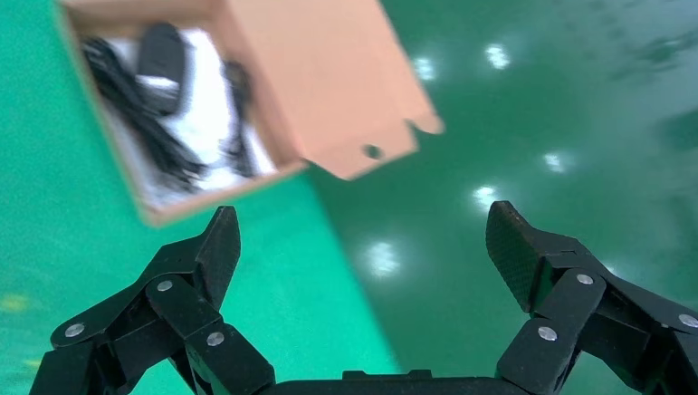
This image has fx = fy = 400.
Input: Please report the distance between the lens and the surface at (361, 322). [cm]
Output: Estimated at 50.7 centimeters.
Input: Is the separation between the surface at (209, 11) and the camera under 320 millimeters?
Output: No
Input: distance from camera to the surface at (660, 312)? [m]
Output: That's 0.092 meters.
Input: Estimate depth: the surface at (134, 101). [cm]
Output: About 41.5 centimeters.
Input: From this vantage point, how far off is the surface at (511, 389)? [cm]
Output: Close to 6.8 centimeters.
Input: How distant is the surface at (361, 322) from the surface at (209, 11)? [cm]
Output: roughly 43.7 centimeters
